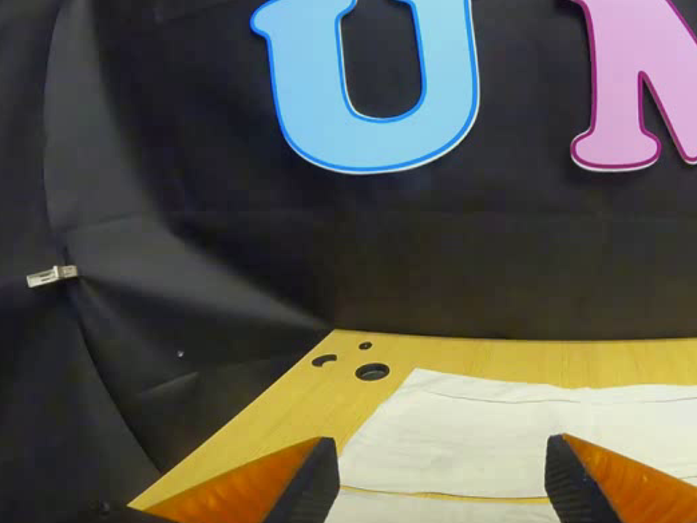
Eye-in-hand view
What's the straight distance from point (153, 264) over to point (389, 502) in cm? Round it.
61 cm

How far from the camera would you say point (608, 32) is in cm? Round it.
36 cm

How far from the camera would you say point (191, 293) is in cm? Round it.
77 cm

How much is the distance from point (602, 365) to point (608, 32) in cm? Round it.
52 cm

